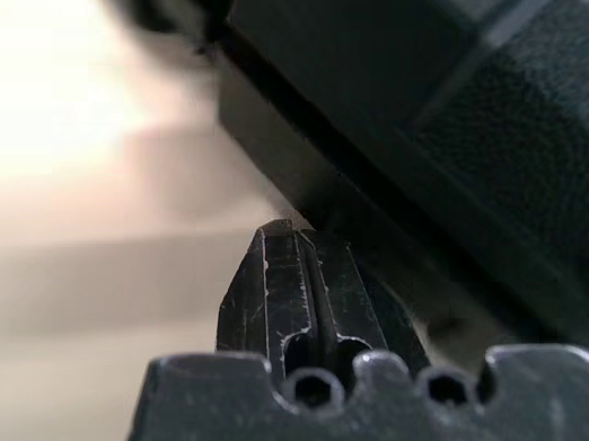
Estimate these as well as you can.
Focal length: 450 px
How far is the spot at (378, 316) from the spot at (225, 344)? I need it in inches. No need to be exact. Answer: 1
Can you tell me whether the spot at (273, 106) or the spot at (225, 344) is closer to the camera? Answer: spot at (225, 344)
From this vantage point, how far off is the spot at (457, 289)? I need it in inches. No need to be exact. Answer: 3
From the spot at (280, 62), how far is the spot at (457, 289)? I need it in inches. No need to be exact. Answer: 2
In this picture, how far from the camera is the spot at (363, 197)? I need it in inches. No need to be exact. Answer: 3
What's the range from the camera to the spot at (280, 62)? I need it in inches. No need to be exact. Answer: 3
